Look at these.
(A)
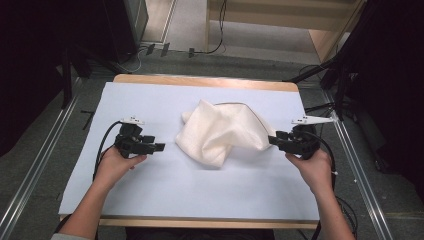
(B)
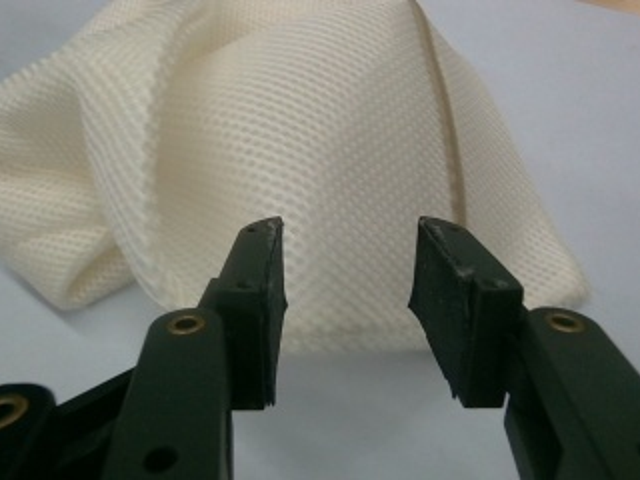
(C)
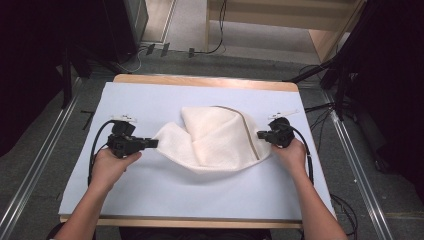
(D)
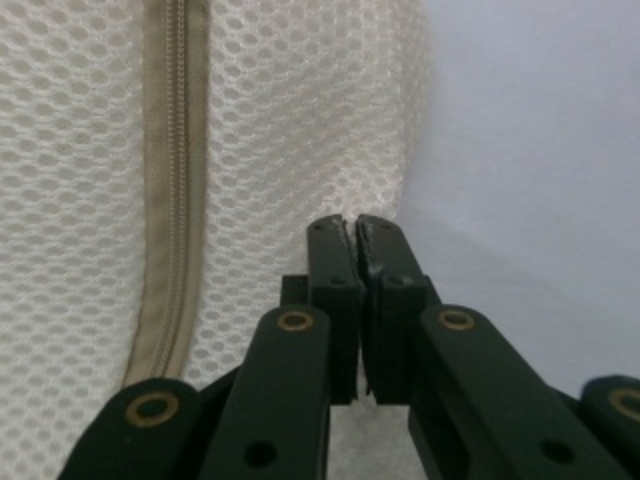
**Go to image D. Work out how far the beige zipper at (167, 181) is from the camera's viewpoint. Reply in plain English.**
Looks like 4.7 inches.

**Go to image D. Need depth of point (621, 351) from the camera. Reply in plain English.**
4.2 inches from the camera.

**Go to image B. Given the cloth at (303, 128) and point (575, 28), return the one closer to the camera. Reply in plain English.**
The cloth at (303, 128).

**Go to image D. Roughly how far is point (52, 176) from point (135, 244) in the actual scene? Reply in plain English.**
Roughly 1.1 inches.

